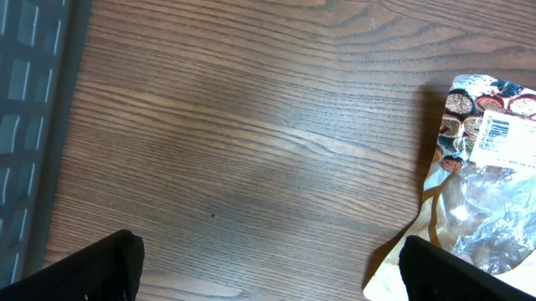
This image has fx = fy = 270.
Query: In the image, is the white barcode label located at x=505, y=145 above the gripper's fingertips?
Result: yes
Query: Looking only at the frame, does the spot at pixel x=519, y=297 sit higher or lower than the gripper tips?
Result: lower
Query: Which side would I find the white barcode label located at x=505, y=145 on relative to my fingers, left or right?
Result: right
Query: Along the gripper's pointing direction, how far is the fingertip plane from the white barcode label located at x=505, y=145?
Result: 11.8 cm
